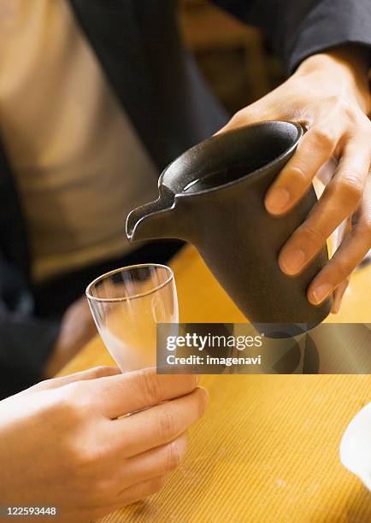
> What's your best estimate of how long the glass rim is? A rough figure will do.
That's around 52 millimeters.
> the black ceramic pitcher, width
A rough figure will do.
107 millimeters
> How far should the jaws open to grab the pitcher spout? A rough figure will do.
22 millimeters wide.
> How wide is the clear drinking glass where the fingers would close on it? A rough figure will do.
It measures about 52 millimeters.
